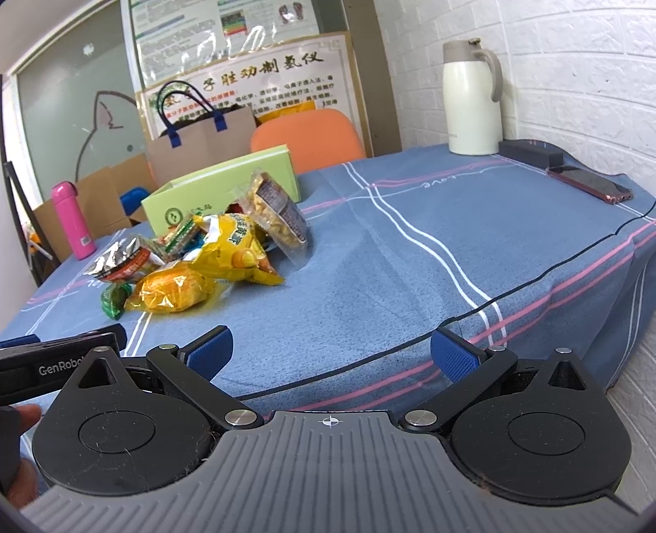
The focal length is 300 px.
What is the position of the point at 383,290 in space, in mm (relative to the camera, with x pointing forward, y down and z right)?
(260, 27, 42)

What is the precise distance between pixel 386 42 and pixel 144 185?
44.98 inches

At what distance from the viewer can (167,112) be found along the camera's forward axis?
109.9 centimetres

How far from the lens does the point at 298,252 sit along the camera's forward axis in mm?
333

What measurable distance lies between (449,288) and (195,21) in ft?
4.723

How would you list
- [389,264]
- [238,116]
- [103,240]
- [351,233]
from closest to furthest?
[389,264]
[351,233]
[103,240]
[238,116]

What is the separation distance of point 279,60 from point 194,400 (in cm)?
135.9

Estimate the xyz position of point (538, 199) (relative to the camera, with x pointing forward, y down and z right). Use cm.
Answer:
(35.1, -8.1, 28.2)

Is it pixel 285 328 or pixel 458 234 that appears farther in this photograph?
pixel 458 234

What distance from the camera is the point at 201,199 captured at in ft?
1.608

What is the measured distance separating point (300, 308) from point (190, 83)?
128.6cm

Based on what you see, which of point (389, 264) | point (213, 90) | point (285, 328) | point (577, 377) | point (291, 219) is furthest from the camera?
point (213, 90)

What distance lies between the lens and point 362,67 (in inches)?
45.35

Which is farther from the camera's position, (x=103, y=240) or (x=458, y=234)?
(x=103, y=240)

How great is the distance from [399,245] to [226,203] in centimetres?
32.4

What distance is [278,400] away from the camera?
18.9cm

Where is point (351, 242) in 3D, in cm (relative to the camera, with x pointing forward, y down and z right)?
(34.7, -1.7, 1.9)

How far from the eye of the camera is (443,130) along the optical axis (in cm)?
91.1

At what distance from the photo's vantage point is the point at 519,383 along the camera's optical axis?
7.6 cm

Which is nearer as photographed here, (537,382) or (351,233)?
(537,382)

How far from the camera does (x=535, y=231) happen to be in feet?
0.933

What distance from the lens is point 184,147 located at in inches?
38.27

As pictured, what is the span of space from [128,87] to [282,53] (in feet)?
2.459
